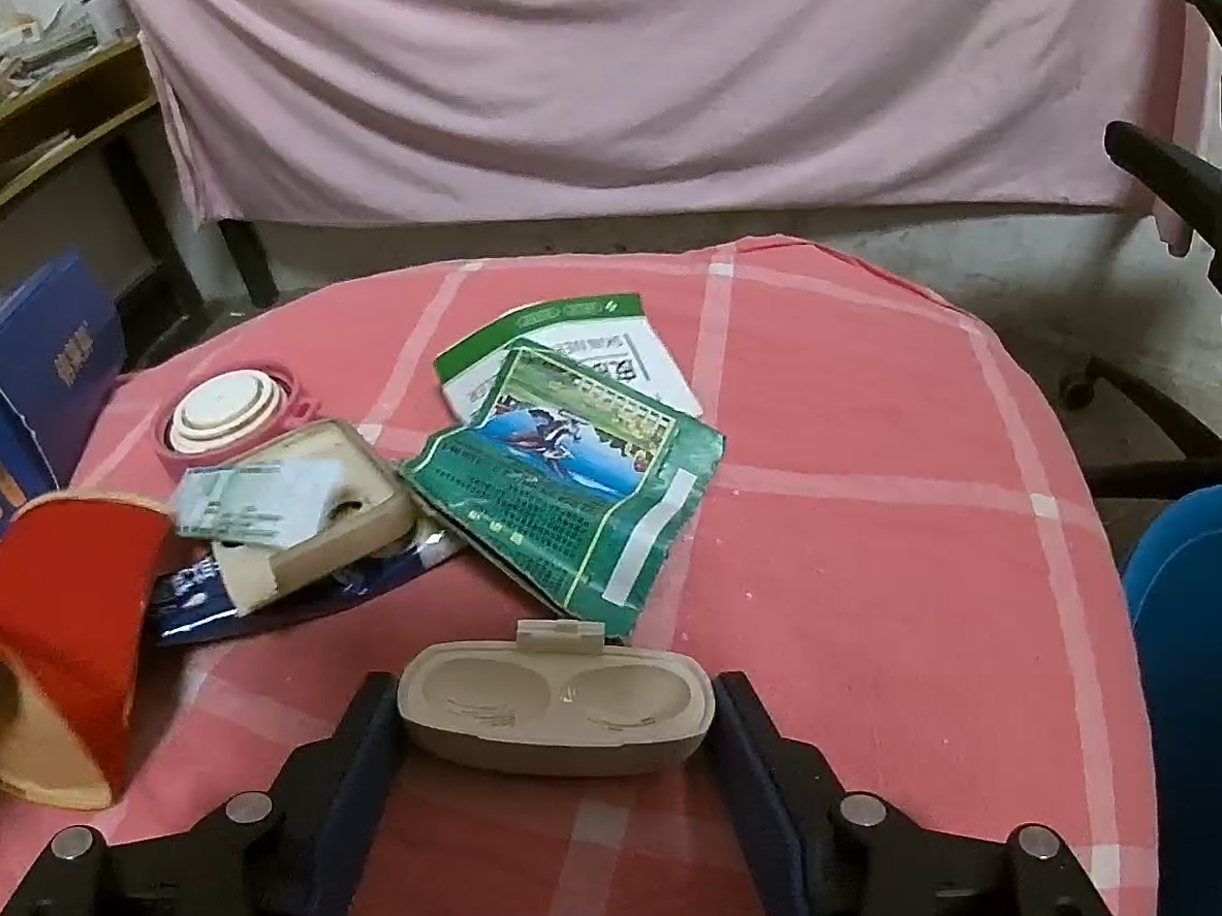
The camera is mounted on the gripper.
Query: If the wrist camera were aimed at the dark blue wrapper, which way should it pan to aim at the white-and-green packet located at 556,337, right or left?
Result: right
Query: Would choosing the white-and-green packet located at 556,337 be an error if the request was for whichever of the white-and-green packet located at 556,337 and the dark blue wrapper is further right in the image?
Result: no
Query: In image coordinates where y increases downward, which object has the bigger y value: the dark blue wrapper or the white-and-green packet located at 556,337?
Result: the dark blue wrapper
